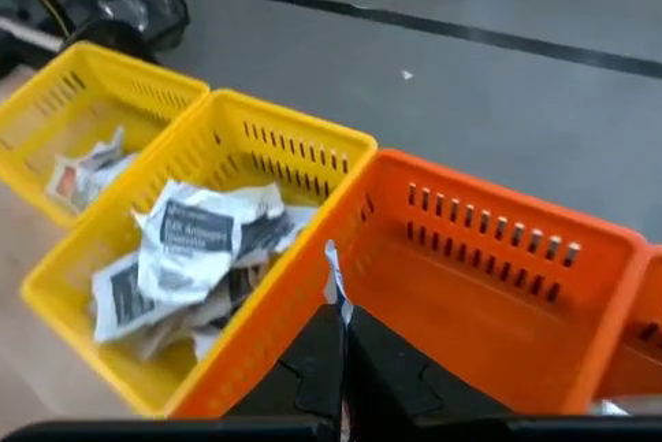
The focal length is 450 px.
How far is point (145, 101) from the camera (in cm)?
31.6
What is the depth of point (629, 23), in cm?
145.2
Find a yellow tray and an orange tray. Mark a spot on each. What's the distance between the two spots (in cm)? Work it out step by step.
Yellow tray: at (99, 92), depth: about 34.5 cm
Orange tray: at (491, 273), depth: about 20.9 cm
Offset across the image: about 28.1 cm
Depth offset = 34.5 - 20.9 = 13.6 cm
Total distance = sqrt(offset across the image^2 + depth offset^2) = sqrt(28.1^2 + 13.6^2) = 31.2 cm
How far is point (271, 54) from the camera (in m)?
1.850
